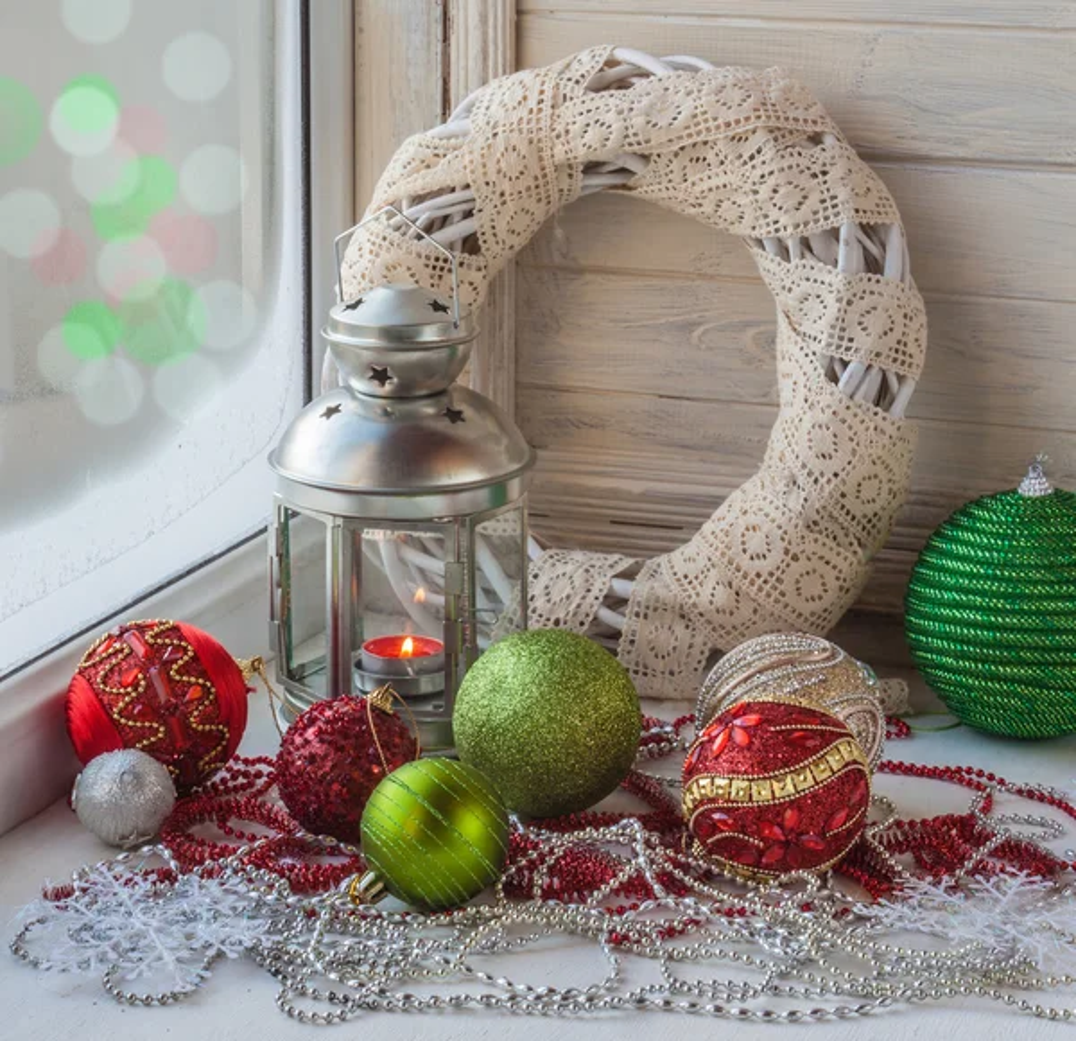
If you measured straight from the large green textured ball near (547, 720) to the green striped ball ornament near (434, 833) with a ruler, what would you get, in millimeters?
approximately 85 mm

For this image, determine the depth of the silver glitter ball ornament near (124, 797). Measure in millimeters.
approximately 954 mm

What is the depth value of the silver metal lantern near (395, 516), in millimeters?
approximately 1010 mm

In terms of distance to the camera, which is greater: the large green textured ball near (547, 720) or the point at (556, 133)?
the point at (556, 133)

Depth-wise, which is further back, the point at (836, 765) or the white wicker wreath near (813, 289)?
the white wicker wreath near (813, 289)

